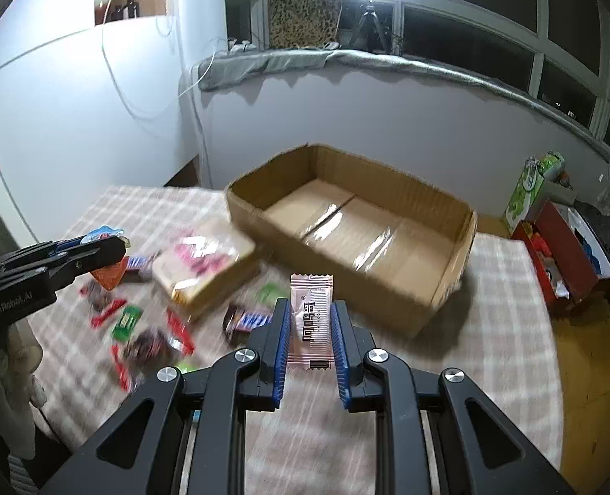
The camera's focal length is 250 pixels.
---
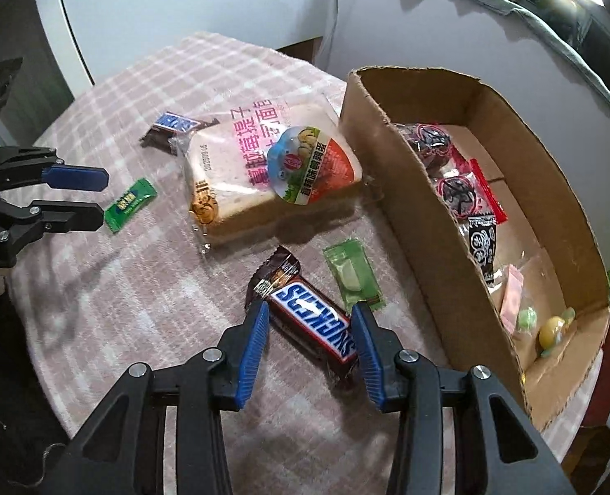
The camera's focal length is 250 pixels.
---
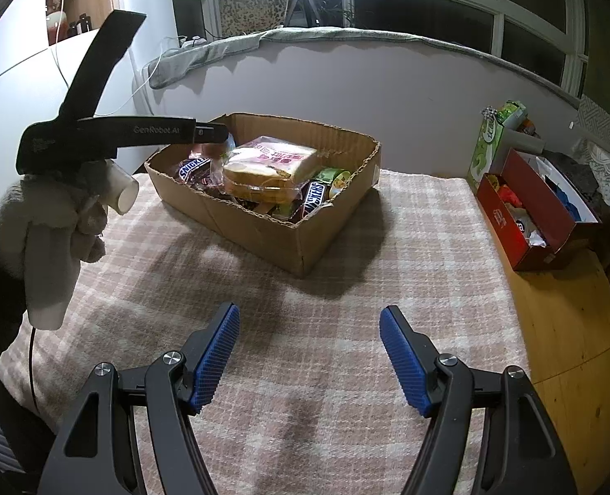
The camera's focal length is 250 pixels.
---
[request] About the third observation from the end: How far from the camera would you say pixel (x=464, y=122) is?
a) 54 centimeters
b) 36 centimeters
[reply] a
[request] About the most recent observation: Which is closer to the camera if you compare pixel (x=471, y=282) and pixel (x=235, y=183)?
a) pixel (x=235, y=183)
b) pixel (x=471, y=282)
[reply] b
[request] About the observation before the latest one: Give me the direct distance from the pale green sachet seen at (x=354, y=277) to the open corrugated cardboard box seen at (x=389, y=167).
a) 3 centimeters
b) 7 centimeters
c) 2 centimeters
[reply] b
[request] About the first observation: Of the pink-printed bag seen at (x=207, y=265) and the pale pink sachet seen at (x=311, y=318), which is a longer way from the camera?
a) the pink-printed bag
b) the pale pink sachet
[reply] a
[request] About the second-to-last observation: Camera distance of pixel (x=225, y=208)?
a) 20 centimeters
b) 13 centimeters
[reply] b
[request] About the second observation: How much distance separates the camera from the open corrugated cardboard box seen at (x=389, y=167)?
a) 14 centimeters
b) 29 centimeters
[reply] a
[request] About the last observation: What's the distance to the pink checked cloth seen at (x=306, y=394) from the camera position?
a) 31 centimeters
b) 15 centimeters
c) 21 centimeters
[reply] b
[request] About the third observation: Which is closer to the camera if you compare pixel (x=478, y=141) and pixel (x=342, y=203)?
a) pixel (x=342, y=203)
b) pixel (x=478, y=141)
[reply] a
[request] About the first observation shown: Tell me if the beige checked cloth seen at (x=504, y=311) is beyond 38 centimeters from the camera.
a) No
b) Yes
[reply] a
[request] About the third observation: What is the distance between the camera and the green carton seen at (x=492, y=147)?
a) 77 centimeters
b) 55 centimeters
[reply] b
